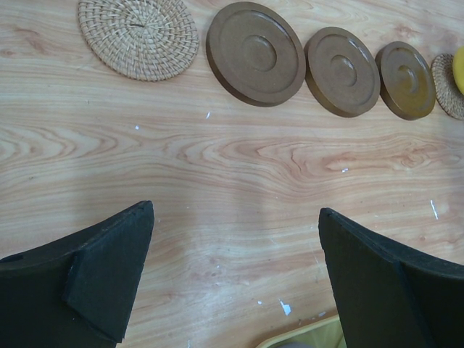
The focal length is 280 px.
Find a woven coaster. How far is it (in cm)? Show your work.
Position in the image: (146, 39)
Edge pixels: (86, 40), (198, 40)
Size in the image = 198 - 86 = 112 px
True size ~ 9.4 cm
Distance from the camera = focal length * true size / size in the image = 280 * 9.4 / 112 = 23.5 cm
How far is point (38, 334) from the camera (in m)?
0.069
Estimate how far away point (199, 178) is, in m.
0.247
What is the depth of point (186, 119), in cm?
25.1
